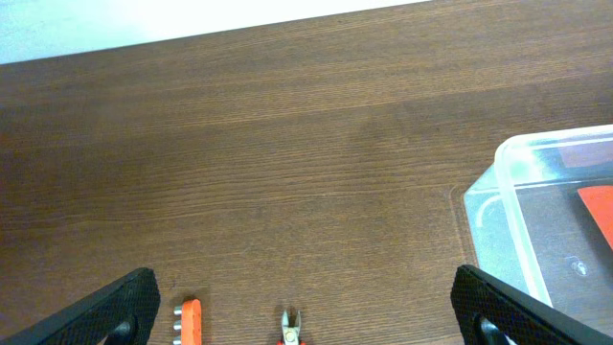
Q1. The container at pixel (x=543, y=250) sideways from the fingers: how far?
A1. About 21.6 cm to the right.

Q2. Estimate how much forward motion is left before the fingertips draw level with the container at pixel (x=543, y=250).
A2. Around 15.1 cm forward.

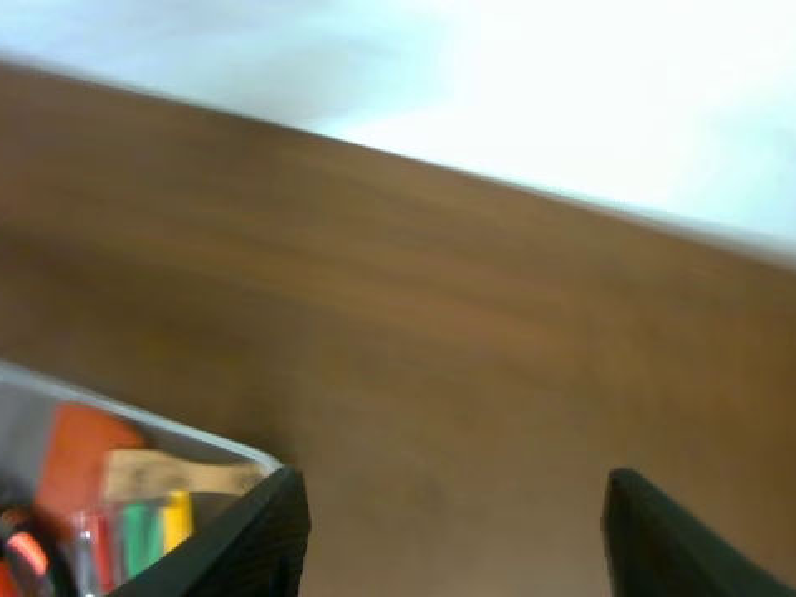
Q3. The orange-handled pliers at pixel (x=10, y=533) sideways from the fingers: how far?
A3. About 31.2 cm to the left.

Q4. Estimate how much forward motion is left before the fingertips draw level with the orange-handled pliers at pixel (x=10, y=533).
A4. Around 20.0 cm forward.

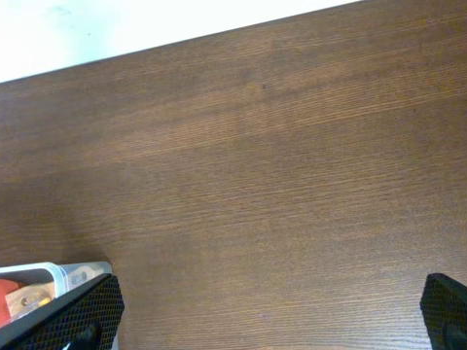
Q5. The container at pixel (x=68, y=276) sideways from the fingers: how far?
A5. About 20.9 cm to the left.

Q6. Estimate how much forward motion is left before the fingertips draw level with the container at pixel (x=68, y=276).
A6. Around 17.9 cm forward.

